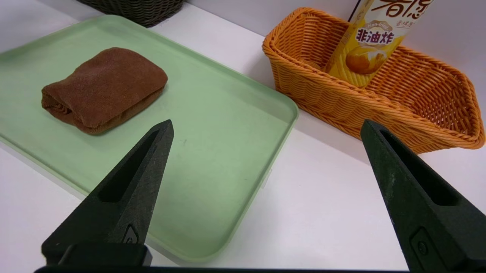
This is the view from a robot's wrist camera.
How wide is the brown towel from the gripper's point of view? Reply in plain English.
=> Measured across, the brown towel comes to 3.3 inches.
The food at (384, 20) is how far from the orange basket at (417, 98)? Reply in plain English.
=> The Euclidean distance from the orange basket at (417, 98) to the food at (384, 20) measures 7.8 inches.
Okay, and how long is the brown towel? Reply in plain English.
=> End to end, the brown towel spans about 5.0 inches.
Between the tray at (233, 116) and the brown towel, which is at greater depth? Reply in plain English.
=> Of the tray at (233, 116) and the brown towel, the one sitting further away is the tray.
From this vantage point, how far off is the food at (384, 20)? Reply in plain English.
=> Relative to the camera, the food at (384, 20) sits at a depth of 11.1 inches.
